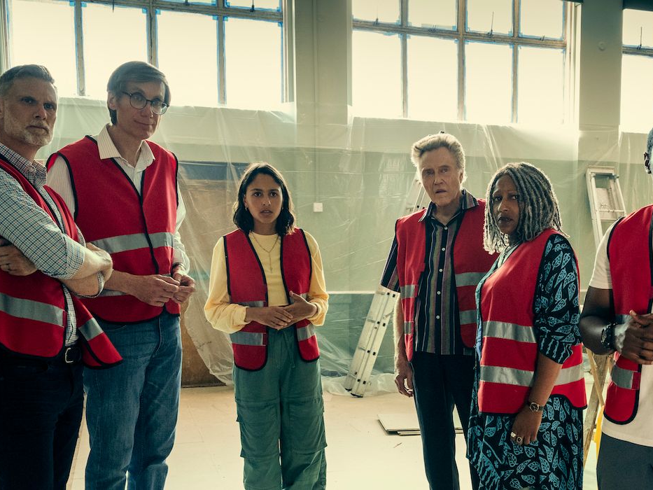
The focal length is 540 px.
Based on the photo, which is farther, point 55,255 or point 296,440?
point 296,440

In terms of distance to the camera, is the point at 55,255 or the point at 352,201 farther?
the point at 352,201

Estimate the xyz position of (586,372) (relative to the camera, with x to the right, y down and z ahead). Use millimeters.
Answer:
(2532, 1238, 5175)

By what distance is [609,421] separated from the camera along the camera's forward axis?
1264mm

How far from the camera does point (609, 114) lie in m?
5.31

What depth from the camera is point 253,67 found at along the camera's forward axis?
16.4ft

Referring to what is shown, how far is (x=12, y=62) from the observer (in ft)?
14.6

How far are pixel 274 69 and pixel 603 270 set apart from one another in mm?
4210

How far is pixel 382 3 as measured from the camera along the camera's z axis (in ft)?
17.0

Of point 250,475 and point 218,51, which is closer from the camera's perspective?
point 250,475

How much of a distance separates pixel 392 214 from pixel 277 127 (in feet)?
4.23

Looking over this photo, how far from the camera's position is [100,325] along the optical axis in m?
1.51

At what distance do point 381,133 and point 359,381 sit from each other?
2.23 meters

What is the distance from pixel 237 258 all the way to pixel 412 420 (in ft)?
7.57

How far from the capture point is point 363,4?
16.9 feet

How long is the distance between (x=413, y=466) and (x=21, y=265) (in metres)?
2.37

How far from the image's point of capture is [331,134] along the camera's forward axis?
476 cm

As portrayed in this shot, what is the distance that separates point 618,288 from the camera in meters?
1.29

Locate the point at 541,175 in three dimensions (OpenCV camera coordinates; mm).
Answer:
(601, -195, 1489)

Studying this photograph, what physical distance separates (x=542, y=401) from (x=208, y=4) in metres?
4.72

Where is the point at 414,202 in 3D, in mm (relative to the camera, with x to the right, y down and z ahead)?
(775, -371, 4708)

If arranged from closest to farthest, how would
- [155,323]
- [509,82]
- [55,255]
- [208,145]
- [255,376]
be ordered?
[55,255], [155,323], [255,376], [208,145], [509,82]

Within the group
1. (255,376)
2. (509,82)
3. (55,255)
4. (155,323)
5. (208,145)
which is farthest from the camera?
(509,82)
